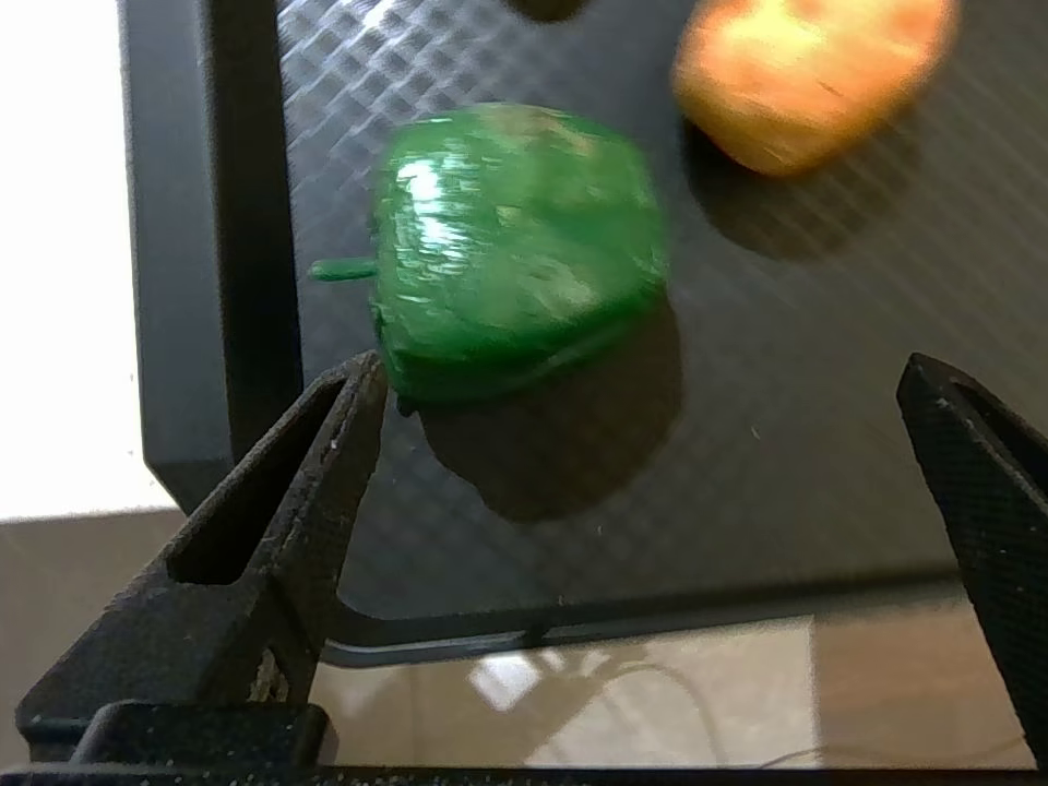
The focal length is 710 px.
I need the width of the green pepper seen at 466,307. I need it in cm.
7.5

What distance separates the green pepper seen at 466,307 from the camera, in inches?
6.4

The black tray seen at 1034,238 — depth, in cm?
24.6

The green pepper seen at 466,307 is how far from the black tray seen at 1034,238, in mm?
206

